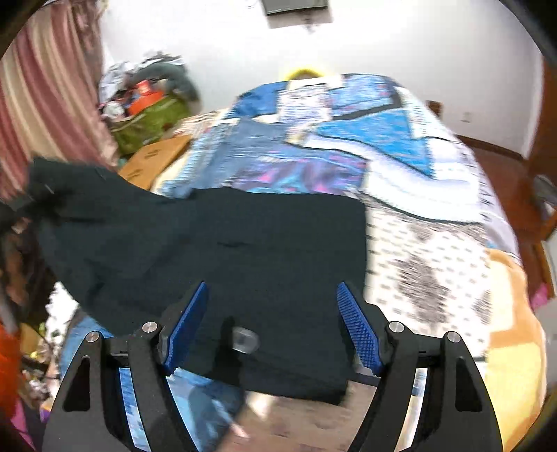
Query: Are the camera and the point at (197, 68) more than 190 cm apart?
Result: no
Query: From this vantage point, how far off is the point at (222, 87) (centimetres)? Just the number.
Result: 136.3
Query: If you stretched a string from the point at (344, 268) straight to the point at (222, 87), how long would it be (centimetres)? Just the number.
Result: 170.3
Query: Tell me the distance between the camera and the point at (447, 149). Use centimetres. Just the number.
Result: 32.7
